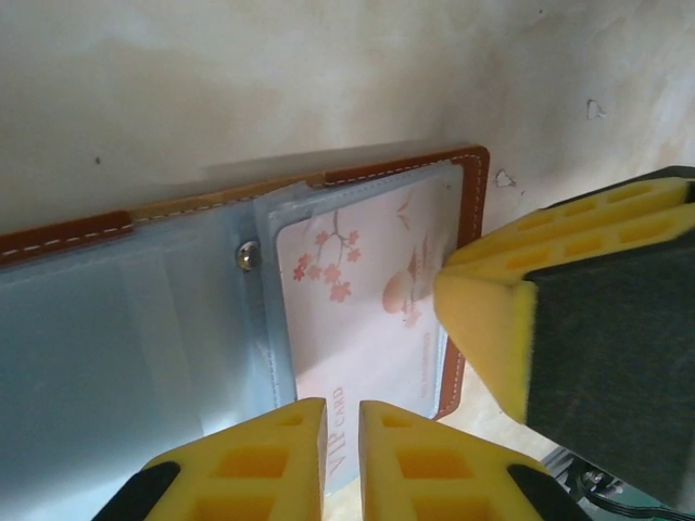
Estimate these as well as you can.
Distance from the jaw tips to the blossom-printed card along the approach axis? No need to be exact.
Answer: 3cm
Please check if the fingers are aligned to the blossom-printed card within 1cm.
A) No B) Yes
Answer: A
